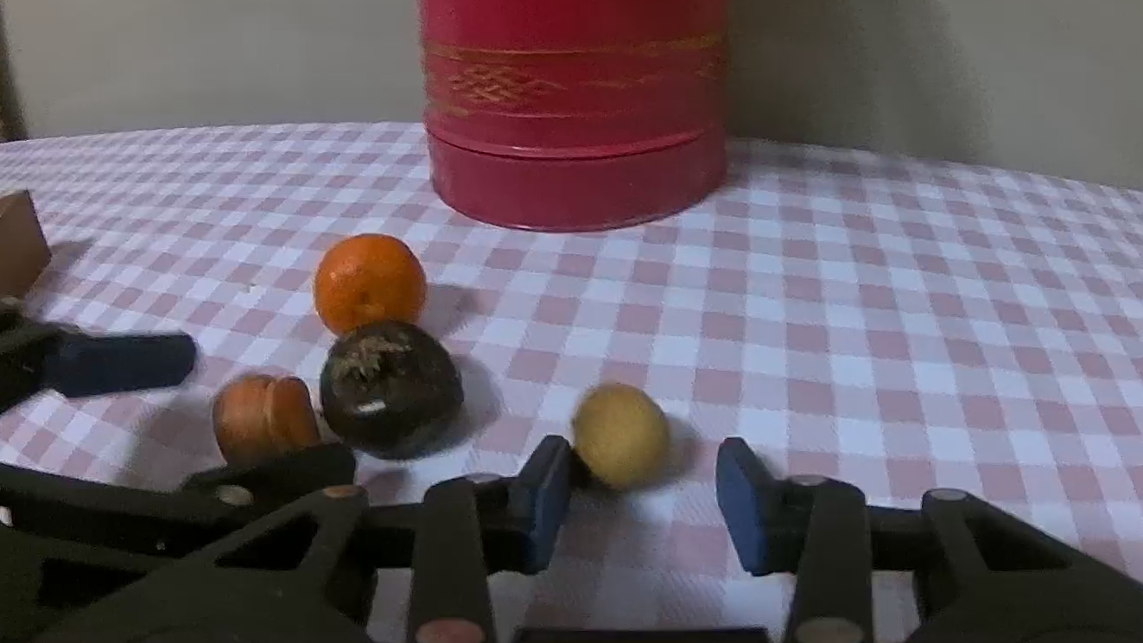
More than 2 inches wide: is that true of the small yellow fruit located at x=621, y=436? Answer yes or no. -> No.
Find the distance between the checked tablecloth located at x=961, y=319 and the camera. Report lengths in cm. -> 23 centimetres or so.
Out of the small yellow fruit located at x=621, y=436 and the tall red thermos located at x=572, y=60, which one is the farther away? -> That would be the tall red thermos.
